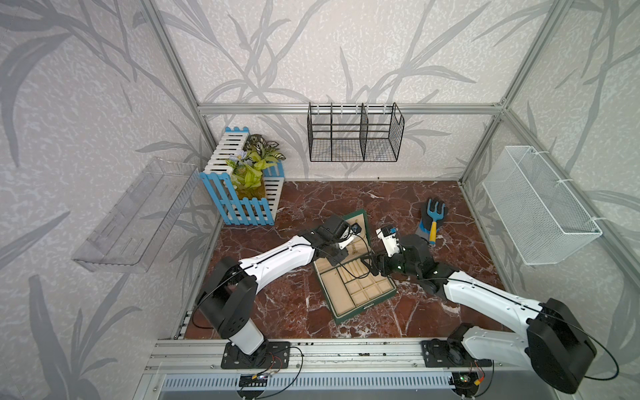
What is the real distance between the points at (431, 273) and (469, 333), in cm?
19.2
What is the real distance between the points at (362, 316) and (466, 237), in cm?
54.9
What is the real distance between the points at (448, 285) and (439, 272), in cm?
4.7
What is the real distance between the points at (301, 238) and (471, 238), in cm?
77.2
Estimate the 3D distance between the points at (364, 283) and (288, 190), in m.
0.586
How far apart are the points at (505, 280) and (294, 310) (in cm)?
81.1
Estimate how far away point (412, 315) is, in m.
0.828
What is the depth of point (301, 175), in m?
1.263
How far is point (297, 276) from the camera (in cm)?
91.7
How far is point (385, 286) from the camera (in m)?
0.850
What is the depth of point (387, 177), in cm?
126.6
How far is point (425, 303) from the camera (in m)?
0.855
